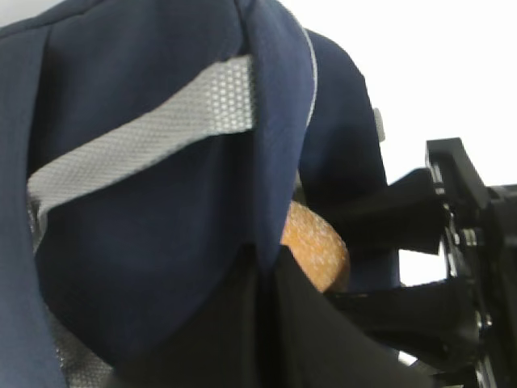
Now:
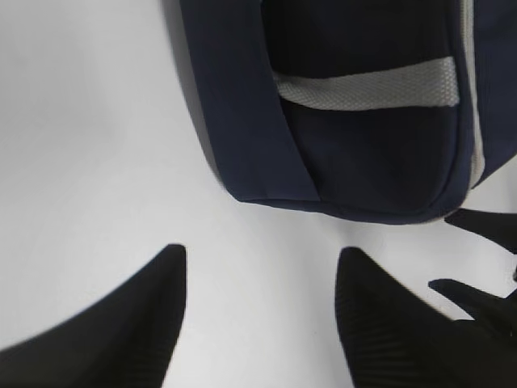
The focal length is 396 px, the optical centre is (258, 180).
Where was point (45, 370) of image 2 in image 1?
on the gripper
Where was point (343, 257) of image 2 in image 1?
on the gripper
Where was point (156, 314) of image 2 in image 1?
on the gripper
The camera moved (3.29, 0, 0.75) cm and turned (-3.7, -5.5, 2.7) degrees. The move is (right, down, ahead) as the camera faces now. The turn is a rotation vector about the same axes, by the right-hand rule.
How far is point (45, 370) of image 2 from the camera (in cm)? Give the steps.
Same point in image 1: it moves with the camera, so can't triangulate
Estimated depth: about 5.5 cm
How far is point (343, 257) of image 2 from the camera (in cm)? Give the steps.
Same point in image 1: it moves with the camera, so can't triangulate
Estimated depth: about 11.3 cm
